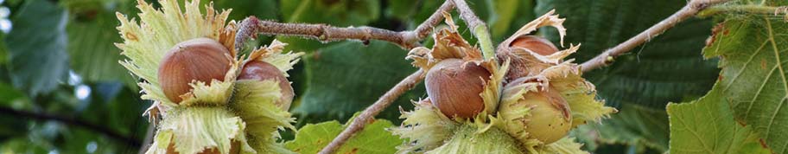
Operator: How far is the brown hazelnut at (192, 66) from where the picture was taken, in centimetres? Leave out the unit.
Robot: 33.1
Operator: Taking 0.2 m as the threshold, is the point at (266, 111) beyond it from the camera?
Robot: yep
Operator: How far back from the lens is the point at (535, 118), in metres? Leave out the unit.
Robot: 0.327
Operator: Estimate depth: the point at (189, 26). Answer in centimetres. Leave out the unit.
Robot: 34.2
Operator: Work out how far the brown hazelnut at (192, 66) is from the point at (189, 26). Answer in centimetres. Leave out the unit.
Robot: 1.5
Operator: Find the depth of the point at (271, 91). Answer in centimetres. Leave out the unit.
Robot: 33.4
